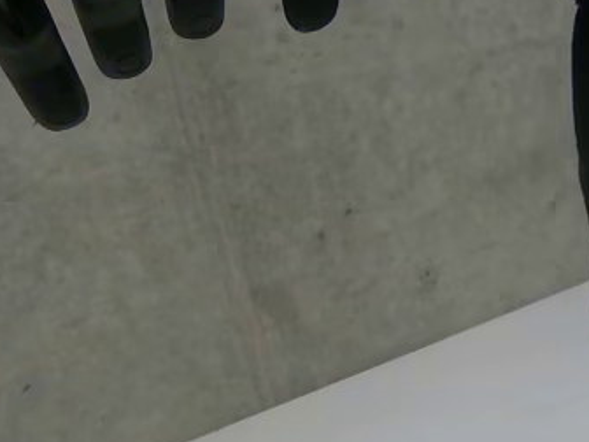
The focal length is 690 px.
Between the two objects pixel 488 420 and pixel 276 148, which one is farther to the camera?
pixel 276 148

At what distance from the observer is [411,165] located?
0.758 meters

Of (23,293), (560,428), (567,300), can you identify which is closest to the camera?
(560,428)

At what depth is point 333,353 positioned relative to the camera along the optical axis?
0.714 meters

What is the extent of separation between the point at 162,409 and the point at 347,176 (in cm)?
30.1

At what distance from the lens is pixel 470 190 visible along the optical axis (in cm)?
78.6

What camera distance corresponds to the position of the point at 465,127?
787 mm

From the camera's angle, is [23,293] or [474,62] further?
[474,62]

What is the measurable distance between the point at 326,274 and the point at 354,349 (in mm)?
87

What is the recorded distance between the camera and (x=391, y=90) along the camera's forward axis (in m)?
0.752

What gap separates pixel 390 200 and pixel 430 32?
0.632 feet

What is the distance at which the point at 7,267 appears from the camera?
23.70 inches

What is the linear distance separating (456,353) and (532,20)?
0.413m

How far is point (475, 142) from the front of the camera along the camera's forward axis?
0.791 metres

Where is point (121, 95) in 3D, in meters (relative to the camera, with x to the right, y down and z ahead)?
(-0.155, -0.112, 0.646)

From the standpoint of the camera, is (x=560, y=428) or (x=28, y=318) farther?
(x=28, y=318)

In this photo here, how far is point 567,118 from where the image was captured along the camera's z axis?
84.7 centimetres

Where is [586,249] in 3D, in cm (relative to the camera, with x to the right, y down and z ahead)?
(37.0, 3.6, 85.2)

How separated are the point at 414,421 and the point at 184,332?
237 millimetres

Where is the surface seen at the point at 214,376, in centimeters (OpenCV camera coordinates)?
(-7.7, 15.2, 66.5)

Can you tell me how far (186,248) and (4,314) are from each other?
0.169 m

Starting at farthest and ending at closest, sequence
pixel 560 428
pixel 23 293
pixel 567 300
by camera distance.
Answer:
pixel 567 300 > pixel 23 293 > pixel 560 428

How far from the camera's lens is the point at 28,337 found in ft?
1.985
